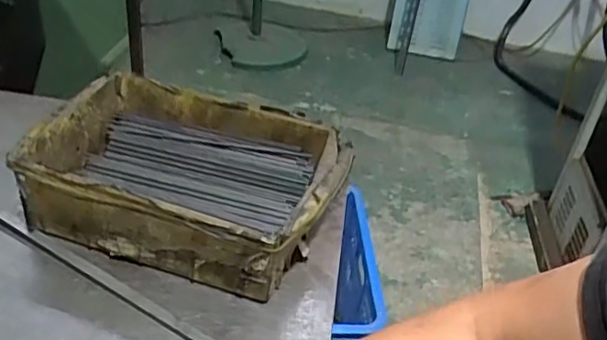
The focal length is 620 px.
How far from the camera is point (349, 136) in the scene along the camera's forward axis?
220.7 centimetres

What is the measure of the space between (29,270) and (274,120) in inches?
9.91

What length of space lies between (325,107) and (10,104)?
1.591 m

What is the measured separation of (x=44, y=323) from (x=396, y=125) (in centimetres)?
165.7

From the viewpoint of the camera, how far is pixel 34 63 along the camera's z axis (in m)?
1.953

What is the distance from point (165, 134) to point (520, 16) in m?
1.890

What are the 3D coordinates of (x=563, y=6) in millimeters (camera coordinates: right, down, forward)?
(927, -582, 2193)

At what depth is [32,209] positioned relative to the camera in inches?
20.82

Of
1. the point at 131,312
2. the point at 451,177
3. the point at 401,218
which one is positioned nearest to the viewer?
the point at 131,312

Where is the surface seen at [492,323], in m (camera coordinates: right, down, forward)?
(0.104, 0.085, 0.337)

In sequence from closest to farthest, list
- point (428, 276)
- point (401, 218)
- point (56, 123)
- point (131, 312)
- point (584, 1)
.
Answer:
point (131, 312) < point (56, 123) < point (428, 276) < point (401, 218) < point (584, 1)

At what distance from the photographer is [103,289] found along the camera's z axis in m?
0.491

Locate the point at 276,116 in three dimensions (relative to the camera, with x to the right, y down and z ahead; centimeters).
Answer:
(-2.6, -5.1, 59.6)

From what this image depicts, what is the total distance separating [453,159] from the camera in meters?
1.943

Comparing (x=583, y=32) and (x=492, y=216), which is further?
(x=583, y=32)

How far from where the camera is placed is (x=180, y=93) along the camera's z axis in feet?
2.062

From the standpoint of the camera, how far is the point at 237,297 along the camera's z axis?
1.654 feet

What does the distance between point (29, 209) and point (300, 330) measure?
0.253 metres

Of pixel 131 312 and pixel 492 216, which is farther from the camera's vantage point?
pixel 492 216

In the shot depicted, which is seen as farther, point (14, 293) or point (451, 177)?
point (451, 177)

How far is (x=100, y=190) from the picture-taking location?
1.587 feet

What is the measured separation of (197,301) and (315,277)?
10.4 cm

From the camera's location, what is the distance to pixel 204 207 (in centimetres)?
55.2
